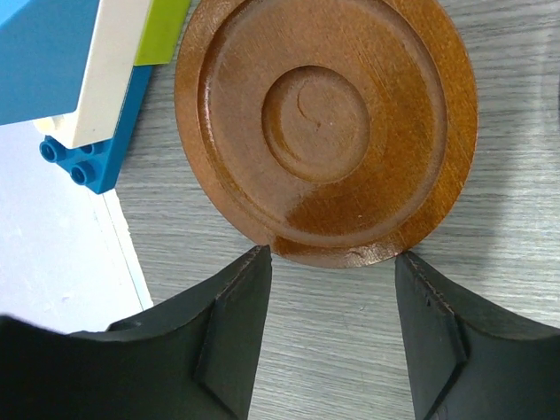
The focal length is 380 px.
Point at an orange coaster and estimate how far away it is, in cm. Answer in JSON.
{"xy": [326, 94], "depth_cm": 12.5}
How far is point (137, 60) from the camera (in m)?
0.134
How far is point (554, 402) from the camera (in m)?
0.047
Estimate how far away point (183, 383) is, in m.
0.068
